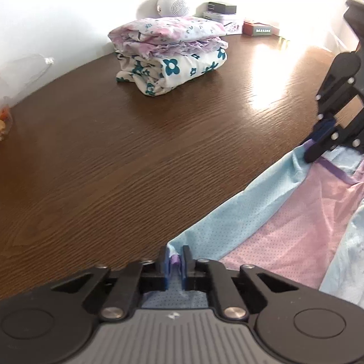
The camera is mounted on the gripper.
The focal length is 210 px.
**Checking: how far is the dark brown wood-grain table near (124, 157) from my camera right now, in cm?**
22.7 centimeters

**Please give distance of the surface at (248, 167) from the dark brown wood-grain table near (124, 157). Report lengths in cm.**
13.7 centimeters

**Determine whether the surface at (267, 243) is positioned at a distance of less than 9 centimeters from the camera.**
no

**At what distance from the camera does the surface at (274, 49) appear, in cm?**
42.1 centimeters

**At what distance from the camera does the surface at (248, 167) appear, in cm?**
21.7 centimeters

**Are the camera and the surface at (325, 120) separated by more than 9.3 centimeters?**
yes

